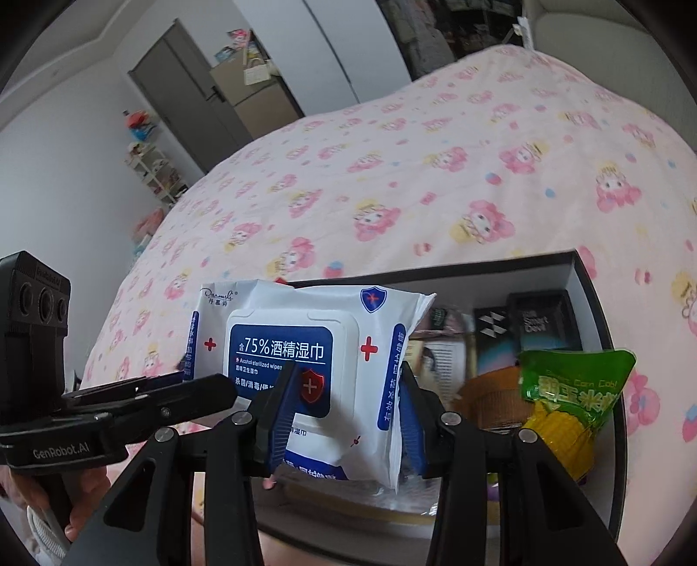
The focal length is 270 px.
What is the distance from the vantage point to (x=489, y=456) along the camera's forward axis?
0.060m

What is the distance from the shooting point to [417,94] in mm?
714

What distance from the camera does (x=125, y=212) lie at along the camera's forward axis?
1710mm

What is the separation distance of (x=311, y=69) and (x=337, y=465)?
193.5cm

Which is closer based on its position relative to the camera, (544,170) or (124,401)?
(124,401)

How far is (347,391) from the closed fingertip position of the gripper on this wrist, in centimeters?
1.7

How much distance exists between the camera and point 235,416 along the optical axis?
0.252 feet

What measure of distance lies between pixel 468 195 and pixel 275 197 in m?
0.456

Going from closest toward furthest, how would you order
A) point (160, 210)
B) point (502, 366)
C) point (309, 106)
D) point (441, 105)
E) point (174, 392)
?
point (174, 392) < point (502, 366) < point (441, 105) < point (309, 106) < point (160, 210)

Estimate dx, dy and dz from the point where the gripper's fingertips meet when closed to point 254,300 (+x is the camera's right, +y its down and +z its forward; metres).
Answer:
(-0.054, -0.035, 0.024)

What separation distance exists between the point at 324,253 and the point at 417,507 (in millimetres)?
368

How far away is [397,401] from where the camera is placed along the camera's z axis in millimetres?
102

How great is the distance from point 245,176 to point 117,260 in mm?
1798

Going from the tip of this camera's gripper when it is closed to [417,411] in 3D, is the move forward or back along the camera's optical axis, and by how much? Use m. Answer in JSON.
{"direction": "back", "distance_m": 0.049}

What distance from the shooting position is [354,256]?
0.401 metres

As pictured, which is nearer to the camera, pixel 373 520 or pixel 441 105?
pixel 373 520

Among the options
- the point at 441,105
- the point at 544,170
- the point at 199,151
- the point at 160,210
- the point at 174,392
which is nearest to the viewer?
the point at 174,392

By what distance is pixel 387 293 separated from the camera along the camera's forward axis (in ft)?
0.382

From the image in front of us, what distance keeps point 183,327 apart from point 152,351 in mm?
114

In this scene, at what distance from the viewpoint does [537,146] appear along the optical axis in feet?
1.044

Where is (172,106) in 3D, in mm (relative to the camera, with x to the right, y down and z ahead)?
(-1761, -1973, 1797)

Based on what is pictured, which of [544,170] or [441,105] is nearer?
[544,170]

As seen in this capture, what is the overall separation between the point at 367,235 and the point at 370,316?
0.319 m

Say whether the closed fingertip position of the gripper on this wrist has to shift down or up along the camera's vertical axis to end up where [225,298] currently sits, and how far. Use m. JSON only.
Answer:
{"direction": "up", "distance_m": 0.036}

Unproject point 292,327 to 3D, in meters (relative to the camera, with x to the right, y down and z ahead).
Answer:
(-0.026, 0.014, 0.131)

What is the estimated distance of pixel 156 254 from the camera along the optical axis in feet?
2.747

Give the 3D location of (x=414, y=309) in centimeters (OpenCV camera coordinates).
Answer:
(3.0, 0.5, 11.1)
